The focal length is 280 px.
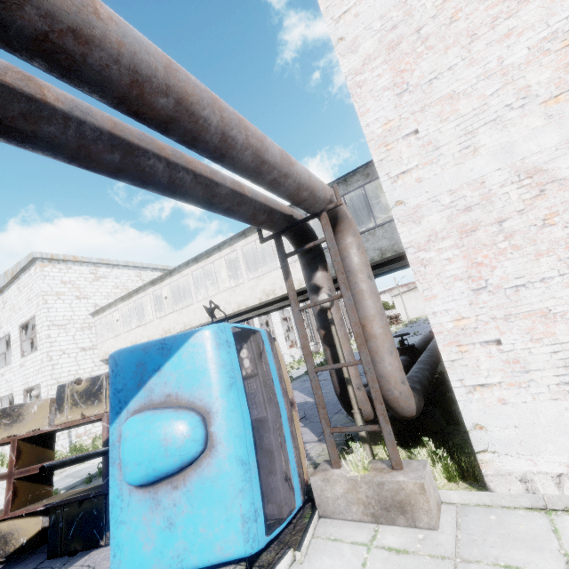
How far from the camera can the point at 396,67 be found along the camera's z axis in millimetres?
4891

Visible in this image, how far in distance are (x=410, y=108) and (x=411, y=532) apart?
6.29m

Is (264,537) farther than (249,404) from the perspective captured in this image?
No

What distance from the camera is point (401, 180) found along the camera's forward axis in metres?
4.79

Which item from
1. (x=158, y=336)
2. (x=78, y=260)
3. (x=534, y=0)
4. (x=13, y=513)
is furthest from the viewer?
(x=78, y=260)

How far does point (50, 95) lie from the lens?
2264mm

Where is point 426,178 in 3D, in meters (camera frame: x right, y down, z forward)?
(2.29, -1.71, 4.59)

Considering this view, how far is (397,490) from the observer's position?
3908 mm

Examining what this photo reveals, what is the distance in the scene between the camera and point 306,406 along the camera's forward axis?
39.0 ft

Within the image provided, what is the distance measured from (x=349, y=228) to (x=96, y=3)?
457 centimetres

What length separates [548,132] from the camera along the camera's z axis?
381cm

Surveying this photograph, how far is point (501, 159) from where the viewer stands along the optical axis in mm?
4070

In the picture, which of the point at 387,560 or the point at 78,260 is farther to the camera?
the point at 78,260

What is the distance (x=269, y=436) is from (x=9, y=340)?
3630cm

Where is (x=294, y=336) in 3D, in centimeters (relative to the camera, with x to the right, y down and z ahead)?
(137, 695, 3803)

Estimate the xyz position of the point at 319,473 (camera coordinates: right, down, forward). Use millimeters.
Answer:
(574, 3087, 4648)

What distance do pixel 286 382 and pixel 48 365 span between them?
16.5 m

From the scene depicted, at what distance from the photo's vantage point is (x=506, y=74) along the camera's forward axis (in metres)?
4.08

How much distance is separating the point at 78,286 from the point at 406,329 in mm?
43497

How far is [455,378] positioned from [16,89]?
5.78m

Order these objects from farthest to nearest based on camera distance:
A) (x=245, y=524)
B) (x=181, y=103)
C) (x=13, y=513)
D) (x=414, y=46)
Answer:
(x=13, y=513), (x=414, y=46), (x=245, y=524), (x=181, y=103)

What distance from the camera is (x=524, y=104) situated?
13.0 feet

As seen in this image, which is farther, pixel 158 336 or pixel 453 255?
pixel 158 336
